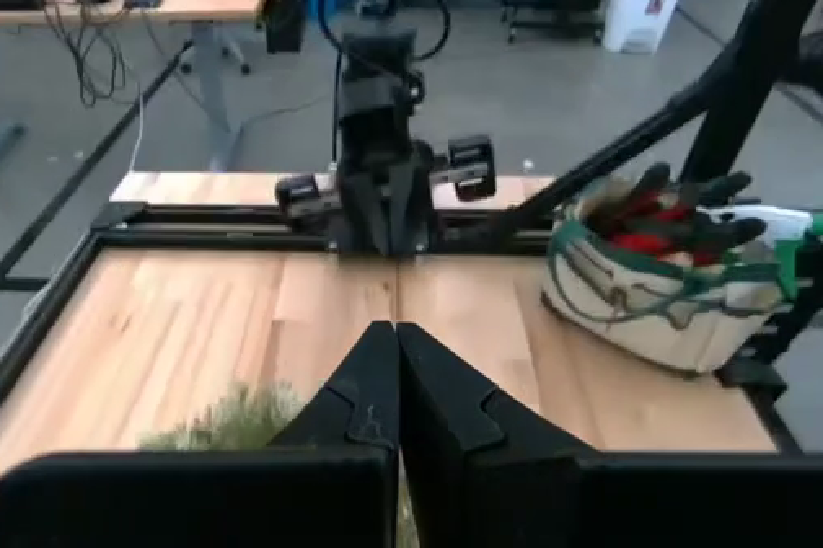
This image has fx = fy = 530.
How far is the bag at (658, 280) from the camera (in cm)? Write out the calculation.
Real span ≈ 19.4 cm
Edges: (555, 231), (759, 328)
Span in pixels = √((759 − 555)² + (328 − 231)²) = 226 px
Depth = focal length × real span ÷ span in pixels = 530 × 19.4 ÷ 226 = 45.5 cm
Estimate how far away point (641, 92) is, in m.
3.044
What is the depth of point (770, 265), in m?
0.436
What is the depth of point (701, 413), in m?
0.492
